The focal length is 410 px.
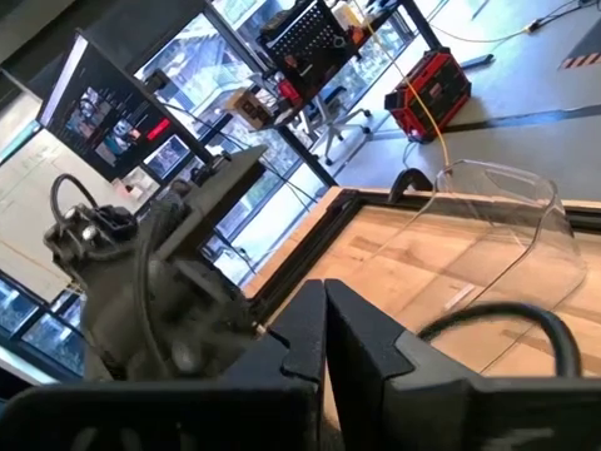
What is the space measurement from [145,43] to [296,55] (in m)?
1.67

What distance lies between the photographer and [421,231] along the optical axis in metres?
0.63

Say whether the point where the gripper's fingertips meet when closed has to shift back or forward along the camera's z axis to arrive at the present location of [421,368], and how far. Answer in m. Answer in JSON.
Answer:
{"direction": "back", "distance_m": 0.048}

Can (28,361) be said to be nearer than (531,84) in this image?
No

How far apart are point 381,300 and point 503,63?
2952mm

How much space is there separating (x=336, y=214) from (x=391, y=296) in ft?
0.97

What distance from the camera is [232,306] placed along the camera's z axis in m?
0.23

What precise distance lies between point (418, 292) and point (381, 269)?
0.10 metres

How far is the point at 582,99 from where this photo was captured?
2071mm

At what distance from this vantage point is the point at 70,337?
315.1 cm

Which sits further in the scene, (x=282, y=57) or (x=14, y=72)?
(x=14, y=72)

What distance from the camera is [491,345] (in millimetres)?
417

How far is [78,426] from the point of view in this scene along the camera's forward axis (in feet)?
0.11

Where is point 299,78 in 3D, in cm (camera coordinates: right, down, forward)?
(-0.6, -85.9, 236.8)

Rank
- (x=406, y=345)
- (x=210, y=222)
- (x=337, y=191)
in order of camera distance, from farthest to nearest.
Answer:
1. (x=210, y=222)
2. (x=337, y=191)
3. (x=406, y=345)

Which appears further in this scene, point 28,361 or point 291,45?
point 28,361

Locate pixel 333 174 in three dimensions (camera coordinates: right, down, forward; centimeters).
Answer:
(27.3, -42.2, 339.3)

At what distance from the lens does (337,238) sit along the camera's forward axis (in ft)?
2.61

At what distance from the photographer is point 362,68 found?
358.1 centimetres

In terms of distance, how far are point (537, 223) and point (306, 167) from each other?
2.75 meters

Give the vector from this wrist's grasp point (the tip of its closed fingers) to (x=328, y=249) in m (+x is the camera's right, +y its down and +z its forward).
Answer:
(0.046, 0.028, 0.678)

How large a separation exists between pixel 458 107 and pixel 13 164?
3143 millimetres

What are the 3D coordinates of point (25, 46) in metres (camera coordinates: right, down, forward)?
(-2.058, -1.335, 2.945)

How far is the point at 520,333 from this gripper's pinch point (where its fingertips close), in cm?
37.3

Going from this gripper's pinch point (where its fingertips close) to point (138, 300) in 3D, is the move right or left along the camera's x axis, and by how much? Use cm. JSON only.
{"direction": "left", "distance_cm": 10.1}

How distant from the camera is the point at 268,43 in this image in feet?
7.29

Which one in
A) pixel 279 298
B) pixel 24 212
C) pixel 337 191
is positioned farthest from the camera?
pixel 24 212
